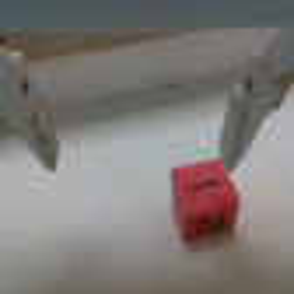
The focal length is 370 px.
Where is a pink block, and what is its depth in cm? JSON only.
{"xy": [201, 197], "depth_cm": 21.7}
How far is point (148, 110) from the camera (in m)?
0.308
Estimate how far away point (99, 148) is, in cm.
28.6
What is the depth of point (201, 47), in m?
0.300
